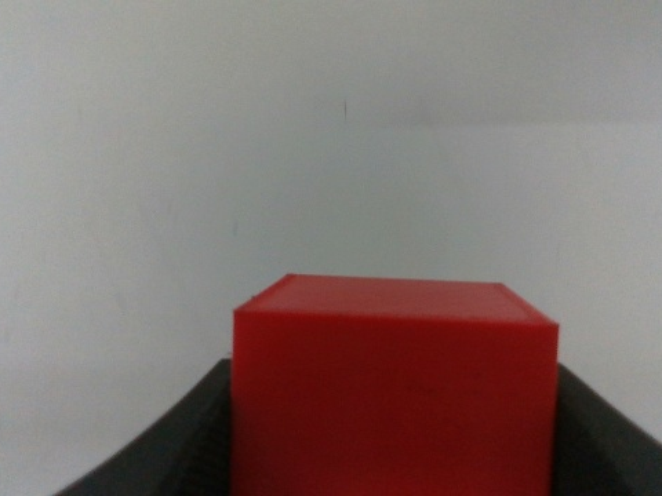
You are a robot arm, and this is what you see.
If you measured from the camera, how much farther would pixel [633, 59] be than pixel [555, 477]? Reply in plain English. Pixel [633, 59] is more remote from the camera than pixel [555, 477] by 15.7 cm.
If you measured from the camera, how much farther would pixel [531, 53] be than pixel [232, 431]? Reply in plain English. Pixel [531, 53] is more remote from the camera than pixel [232, 431] by 15.4 cm.
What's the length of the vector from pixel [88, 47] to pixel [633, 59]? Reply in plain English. The distance of pixel [88, 47] from pixel [633, 59] is about 22.7 cm.
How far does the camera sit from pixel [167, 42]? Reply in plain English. Measured from the camera, pixel [167, 42] is 26.4 cm away.
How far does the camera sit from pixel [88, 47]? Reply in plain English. The distance from the camera to pixel [88, 47] is 26.5 cm.
